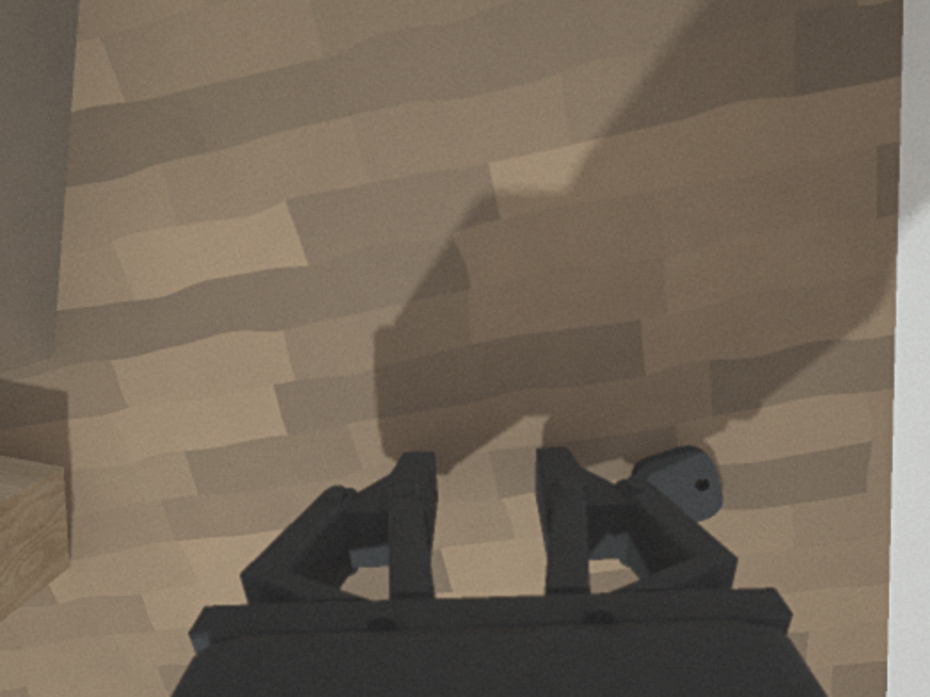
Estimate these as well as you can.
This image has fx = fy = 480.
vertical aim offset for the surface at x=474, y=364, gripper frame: up 3 cm
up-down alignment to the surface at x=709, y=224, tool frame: up 6 cm
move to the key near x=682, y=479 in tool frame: right 5 cm; down 0 cm; forward 0 cm
